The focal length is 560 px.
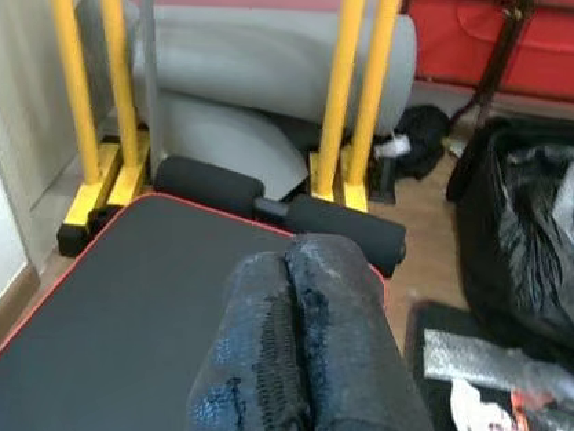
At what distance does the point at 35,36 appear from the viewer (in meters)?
1.01

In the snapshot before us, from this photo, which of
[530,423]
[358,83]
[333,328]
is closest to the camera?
[333,328]

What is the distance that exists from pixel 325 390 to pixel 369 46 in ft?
3.39

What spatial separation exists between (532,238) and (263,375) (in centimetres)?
88.1

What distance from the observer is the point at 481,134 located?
3.439 feet

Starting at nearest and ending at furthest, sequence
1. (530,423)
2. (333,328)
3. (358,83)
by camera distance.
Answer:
(333,328)
(530,423)
(358,83)

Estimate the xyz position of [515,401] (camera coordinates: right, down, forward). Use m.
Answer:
(0.359, 0.290, 0.913)

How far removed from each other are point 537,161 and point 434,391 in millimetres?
440

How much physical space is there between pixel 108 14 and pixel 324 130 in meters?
0.46

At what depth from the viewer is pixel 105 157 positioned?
1.19 meters

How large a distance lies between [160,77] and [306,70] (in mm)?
274

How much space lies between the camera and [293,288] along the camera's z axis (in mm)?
83

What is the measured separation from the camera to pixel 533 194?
3.018 ft

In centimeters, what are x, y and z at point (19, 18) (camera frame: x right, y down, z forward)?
(-48.0, -35.4, 94.6)

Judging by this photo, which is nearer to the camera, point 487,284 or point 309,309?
point 309,309

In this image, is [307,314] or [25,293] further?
[25,293]

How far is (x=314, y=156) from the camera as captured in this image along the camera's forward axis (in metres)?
1.20

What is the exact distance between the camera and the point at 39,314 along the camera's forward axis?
48.1 centimetres

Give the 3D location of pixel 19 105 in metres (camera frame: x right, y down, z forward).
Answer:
(-0.502, -0.207, 1.003)

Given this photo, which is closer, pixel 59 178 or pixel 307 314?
pixel 307 314

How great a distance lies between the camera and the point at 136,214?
22.05 inches

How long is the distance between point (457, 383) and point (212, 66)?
2.222 ft

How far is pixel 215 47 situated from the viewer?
99.0cm
